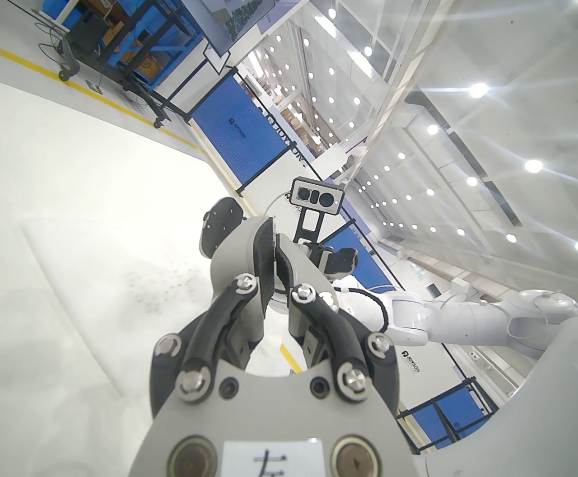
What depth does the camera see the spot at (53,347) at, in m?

0.167 m

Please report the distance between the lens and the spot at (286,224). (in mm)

3455 mm

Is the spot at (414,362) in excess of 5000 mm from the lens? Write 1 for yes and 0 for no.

0

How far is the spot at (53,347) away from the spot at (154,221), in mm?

236 mm

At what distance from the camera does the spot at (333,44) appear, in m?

4.136 m

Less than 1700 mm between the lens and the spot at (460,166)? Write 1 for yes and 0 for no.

0

